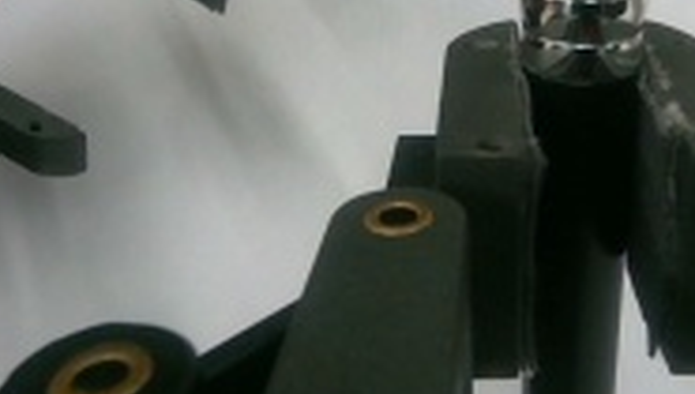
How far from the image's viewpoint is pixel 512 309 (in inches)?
3.29

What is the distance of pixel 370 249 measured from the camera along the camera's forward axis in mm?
73

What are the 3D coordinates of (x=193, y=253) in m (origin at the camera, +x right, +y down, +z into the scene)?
(-0.050, 0.018, 0.295)

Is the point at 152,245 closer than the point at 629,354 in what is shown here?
No

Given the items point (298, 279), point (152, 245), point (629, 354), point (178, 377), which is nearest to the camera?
point (178, 377)

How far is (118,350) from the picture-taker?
68mm

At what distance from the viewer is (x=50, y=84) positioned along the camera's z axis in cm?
39.5

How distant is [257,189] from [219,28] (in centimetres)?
9.7

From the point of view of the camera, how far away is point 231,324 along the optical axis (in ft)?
0.886

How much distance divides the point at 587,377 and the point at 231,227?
0.201m

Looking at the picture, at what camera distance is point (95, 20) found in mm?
410

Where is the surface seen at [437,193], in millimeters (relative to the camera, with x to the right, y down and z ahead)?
(9, 0, 79)

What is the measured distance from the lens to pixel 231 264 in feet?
0.932

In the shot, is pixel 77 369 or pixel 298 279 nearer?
pixel 77 369

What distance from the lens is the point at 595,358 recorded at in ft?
0.341

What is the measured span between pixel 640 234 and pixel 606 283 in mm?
10

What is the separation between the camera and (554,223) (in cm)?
9.6

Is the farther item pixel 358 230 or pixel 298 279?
pixel 298 279

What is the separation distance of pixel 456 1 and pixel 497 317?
0.773ft

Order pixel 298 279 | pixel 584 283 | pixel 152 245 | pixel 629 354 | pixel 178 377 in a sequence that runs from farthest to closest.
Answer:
pixel 152 245, pixel 298 279, pixel 629 354, pixel 584 283, pixel 178 377

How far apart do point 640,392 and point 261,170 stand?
0.157 meters

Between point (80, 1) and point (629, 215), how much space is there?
0.382 metres

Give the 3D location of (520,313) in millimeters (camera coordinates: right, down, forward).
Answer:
(18, 12, 84)
